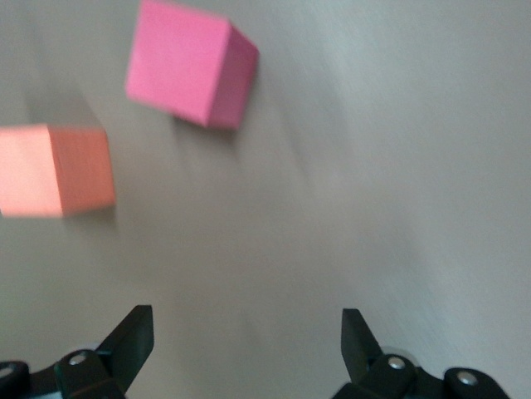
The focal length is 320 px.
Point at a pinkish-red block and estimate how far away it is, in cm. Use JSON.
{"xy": [189, 62], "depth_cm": 19.4}
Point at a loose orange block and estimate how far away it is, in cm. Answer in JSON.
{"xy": [54, 170], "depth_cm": 23.2}
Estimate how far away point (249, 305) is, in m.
0.28
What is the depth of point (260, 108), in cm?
24.8
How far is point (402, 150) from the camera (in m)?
0.23
